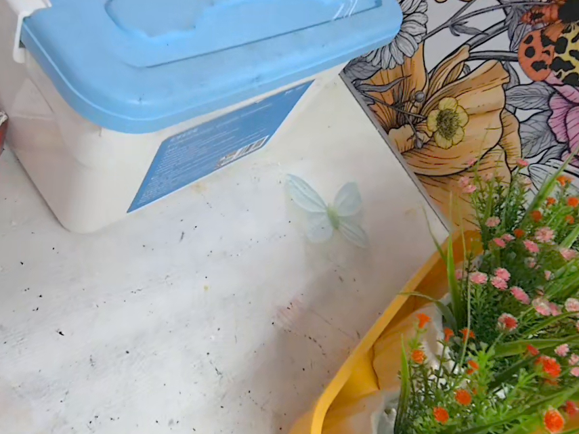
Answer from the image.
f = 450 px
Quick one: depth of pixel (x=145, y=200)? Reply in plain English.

Roughly 37.4 cm.

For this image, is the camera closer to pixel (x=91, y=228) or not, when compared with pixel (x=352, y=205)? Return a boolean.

True

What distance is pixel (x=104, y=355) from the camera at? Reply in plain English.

Roughly 32.2 cm.

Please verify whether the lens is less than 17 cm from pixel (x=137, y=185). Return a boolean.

False

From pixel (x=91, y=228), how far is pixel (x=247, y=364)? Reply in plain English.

16.7 cm or so.

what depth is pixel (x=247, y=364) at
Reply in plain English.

Somewhere near 38.0 cm.

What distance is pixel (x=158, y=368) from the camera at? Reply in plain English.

Looks like 33.8 cm.

